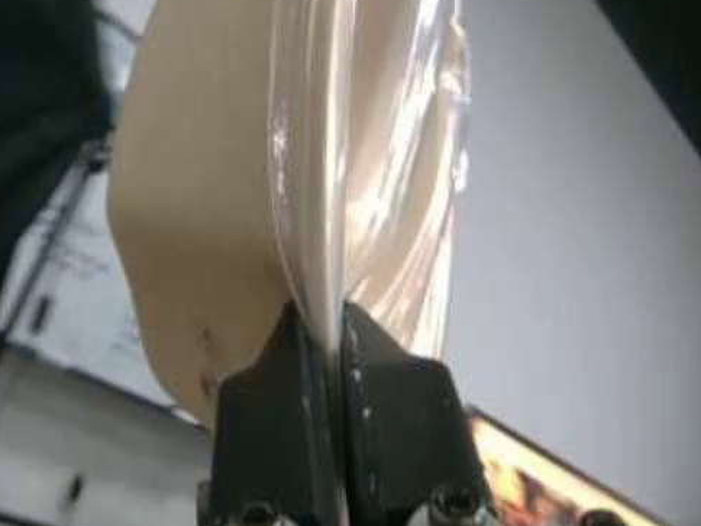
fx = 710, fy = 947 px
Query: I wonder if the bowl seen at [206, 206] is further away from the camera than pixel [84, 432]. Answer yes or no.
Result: No.
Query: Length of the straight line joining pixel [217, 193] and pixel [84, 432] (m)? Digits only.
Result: 2.646
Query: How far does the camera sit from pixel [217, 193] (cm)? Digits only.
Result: 14.8
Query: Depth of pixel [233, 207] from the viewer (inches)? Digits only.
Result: 5.7
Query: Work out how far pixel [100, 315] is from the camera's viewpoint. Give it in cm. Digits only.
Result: 233.5
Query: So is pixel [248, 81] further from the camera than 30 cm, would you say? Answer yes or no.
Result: No.
